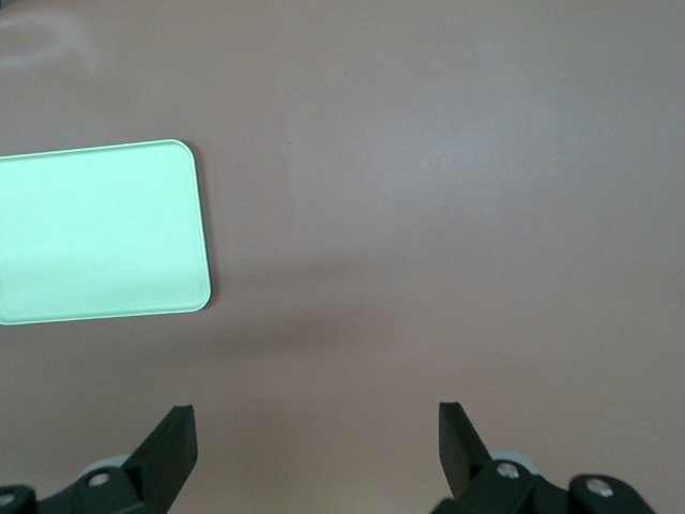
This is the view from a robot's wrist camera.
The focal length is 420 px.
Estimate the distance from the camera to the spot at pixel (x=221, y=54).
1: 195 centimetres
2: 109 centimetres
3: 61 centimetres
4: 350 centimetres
3
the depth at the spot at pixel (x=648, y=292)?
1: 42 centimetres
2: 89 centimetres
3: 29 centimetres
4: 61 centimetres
4
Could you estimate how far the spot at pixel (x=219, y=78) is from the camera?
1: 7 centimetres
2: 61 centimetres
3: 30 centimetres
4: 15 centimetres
2
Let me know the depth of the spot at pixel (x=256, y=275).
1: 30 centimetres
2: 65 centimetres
2
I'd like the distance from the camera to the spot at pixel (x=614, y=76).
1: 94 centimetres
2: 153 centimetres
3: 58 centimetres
3
